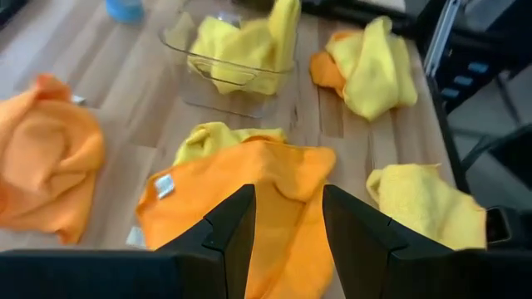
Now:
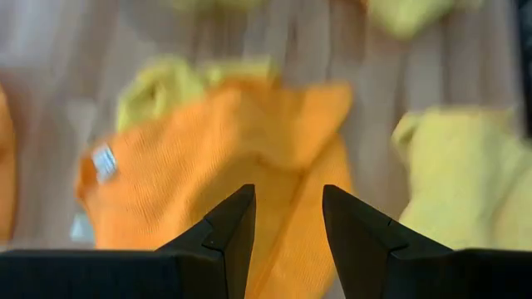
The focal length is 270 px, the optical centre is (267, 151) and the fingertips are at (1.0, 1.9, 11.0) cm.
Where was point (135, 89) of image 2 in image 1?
[192, 136]
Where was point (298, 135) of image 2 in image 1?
[300, 177]
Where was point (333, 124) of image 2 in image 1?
[325, 172]
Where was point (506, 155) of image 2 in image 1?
[440, 193]
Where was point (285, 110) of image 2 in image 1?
[291, 160]
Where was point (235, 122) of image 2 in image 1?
[260, 161]
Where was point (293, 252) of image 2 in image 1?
[298, 259]
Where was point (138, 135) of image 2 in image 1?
[192, 166]
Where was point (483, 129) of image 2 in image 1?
[425, 175]
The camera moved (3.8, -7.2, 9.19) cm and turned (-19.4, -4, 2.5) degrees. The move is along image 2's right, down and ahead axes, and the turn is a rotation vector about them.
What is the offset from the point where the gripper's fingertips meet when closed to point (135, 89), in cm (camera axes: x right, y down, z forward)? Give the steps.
Match in image 1: (192, 136)
Lens distortion: small
Without the rotation = (192, 136) rotated by (19.4, 4, -2.5) degrees = (204, 43)
Shift in x = 204 - 135 = 69 px
Pixels from centre = 204 - 267 = -63 px
Depth = (focal length * move right - pixels from centre * move ahead) / shift = (270 * 3.8 - (-63) * 9.19) / 69 = (1026 - (-578.97)) / 69 = 1604.97 / 69 = 23.3 cm
Right of the camera ≈ -11.6 cm
Down from the camera ≈ -5.4 cm
Offset = (right, down, depth) - fingertips = (-11.6, -5.4, 23.3) - (1.0, 1.9, 11.0) = (-12.6, -7.3, 12.3) cm
Between the fingers? no
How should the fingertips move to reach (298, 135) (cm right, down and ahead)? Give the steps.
Match in image 1: (300, 177)
Lens distortion: small
Without the rotation = (300, 177) rotated by (19.4, 4, -2.5) degrees = (320, 82)
Shift in y = 82 - 135 = -53 px
Pixels from centre = 82 - 151 = -69 px
Depth = (focal length * move down - pixels from centre * move ahead) / shift = (270 * (-7.2) - (-69) * 9.19) / (-53) = (-1944 - (-634.11)) / (-53) = -1309.89 / (-53) = 24.7 cm
Right of the camera = (x - centre x) * depth / focal length = (298 - 267) * 24.7 / 270 = 2.8 cm
Down from the camera = (y - centre y) * depth / focal length = (135 - 151) * 24.7 / 270 = -1.5 cm
Offset = (right, down, depth) - fingertips = (2.8, -1.5, 24.7) - (1.0, 1.9, 11.0) = (1.8, -3.4, 13.7) cm
Between the fingers? no
